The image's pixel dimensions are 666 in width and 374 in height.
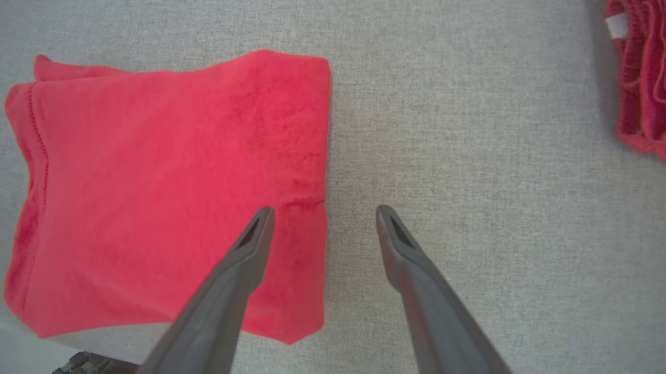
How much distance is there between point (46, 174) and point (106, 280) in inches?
3.31

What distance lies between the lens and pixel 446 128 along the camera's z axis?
0.531 feet

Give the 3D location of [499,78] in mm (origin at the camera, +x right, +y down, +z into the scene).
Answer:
(106, -81, 160)

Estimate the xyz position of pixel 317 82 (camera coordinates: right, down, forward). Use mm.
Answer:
(-10, -76, 157)

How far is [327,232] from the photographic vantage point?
0.557ft

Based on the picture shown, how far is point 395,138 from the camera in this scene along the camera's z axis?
165 mm

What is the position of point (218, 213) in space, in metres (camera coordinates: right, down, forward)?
(-0.067, 0.004, 0.149)

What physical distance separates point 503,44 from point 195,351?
0.22 m

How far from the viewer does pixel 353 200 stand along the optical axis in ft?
0.55

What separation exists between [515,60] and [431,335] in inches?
7.27

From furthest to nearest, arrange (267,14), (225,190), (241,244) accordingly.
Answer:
(267,14) > (225,190) > (241,244)

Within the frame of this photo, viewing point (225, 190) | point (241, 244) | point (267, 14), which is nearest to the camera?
point (241, 244)

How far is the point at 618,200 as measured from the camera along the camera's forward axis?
15.2cm

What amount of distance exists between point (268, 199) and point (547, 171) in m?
0.17

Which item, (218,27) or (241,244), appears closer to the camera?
(241,244)

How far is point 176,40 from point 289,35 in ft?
0.28

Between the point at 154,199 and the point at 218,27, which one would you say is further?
the point at 218,27

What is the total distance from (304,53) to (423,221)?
0.14 meters

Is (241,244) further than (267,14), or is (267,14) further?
(267,14)

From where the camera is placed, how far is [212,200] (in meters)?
0.15

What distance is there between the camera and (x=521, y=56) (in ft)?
0.53

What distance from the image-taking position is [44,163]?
0.534 feet

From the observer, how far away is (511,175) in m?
0.16
